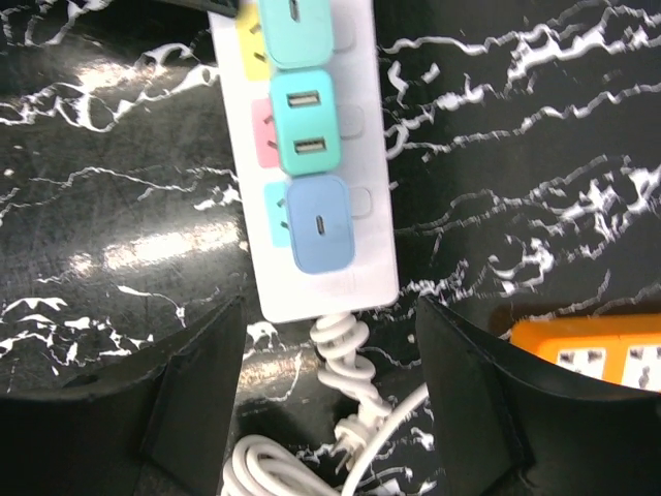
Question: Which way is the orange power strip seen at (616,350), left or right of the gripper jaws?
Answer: right

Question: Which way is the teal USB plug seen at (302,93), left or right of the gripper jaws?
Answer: left

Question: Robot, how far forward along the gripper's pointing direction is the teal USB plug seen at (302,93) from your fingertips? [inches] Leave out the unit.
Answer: 2.7

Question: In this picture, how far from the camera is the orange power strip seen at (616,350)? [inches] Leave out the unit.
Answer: 10.1

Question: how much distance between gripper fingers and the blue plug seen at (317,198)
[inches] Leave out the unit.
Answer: 1.8

